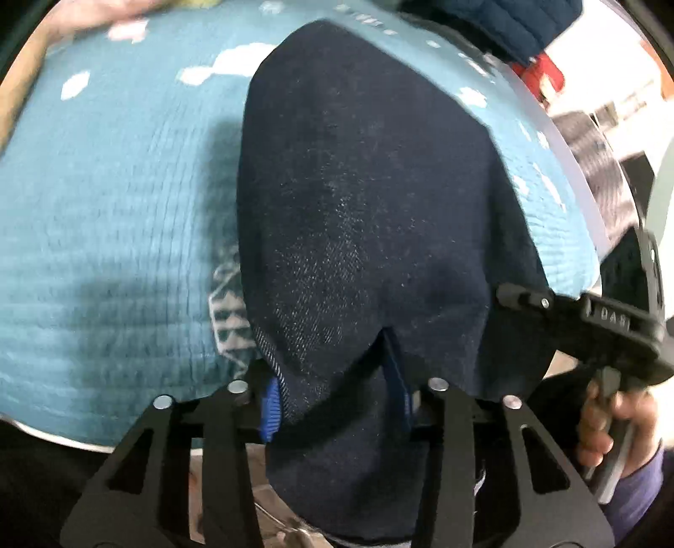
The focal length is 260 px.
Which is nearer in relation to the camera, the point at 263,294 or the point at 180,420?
the point at 180,420

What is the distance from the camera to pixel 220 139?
166 mm

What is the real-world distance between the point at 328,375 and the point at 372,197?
0.089 m

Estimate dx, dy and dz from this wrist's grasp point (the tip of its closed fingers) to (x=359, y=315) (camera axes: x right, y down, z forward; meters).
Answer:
(0.010, -0.015, -0.015)

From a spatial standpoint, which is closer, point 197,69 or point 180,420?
point 180,420

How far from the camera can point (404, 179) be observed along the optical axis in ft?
0.467

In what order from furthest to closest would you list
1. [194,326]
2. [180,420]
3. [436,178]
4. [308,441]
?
1. [436,178]
2. [194,326]
3. [308,441]
4. [180,420]

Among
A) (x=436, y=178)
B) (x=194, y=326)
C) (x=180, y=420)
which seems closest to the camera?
(x=180, y=420)

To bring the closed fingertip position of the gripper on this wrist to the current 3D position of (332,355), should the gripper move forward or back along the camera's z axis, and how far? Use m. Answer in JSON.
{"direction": "back", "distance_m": 0.023}

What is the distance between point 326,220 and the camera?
11.4 centimetres

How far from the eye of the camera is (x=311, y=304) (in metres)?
0.107

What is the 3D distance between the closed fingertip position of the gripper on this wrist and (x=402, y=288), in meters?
0.043

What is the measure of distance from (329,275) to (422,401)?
0.208ft

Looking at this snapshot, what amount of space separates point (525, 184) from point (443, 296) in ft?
1.387

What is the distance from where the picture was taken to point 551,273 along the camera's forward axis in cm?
33.3

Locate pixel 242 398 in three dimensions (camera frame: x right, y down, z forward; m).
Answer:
(-0.030, 0.040, 0.070)

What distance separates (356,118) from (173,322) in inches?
6.21

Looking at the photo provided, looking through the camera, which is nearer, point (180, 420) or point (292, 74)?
point (180, 420)

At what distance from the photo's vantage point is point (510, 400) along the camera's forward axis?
6.3 centimetres

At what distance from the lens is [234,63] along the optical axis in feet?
0.638

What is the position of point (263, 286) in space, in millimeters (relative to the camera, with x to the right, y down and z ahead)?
(-30, 6, 104)

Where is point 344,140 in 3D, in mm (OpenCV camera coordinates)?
(4, -70, 125)

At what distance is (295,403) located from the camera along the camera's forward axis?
0.321 ft

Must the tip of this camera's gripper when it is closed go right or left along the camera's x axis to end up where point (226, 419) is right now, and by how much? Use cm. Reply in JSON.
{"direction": "left", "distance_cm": 3.1}

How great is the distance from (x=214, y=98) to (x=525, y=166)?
0.585 metres

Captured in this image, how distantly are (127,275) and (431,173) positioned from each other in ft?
0.668

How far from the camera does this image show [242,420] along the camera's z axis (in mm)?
63
